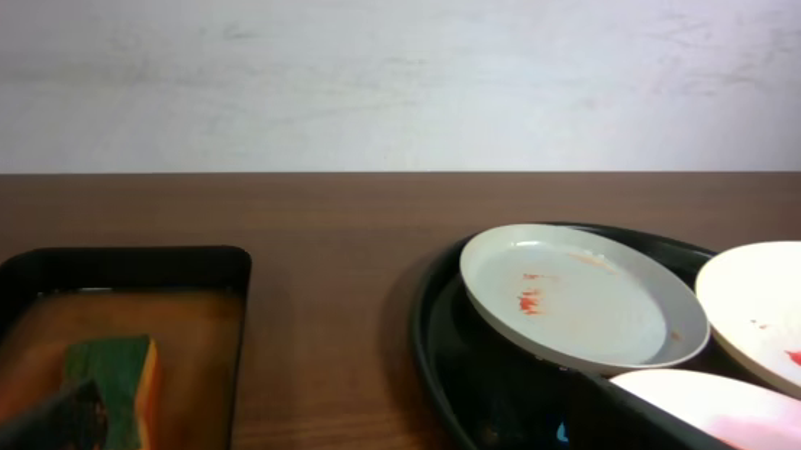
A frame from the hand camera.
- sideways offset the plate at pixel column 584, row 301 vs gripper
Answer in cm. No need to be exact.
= right: 21
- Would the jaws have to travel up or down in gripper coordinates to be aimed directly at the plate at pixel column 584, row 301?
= down
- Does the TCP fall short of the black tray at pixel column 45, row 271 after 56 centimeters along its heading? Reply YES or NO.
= NO
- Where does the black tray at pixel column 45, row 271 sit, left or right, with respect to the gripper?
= left
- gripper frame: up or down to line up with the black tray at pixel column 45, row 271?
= down
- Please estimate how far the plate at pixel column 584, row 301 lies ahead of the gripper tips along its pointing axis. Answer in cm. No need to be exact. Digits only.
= 26
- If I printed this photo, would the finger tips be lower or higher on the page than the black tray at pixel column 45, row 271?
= lower
